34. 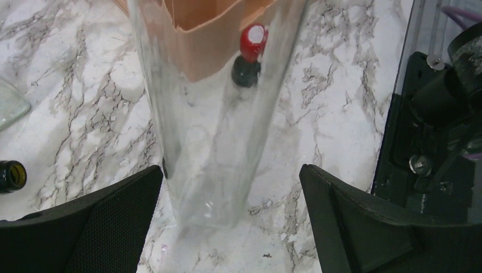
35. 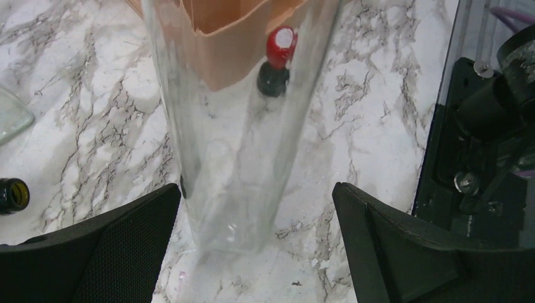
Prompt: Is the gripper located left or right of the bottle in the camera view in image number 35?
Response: right

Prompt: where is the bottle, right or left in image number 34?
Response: left

